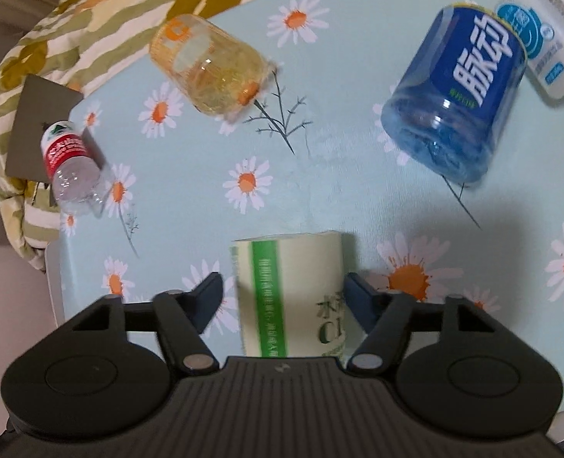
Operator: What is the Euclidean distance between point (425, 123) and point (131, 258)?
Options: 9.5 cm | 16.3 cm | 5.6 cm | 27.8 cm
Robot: 27.8 cm
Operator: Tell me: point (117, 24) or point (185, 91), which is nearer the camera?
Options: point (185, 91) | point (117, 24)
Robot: point (185, 91)
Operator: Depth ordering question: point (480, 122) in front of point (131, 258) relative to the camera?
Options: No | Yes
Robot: Yes
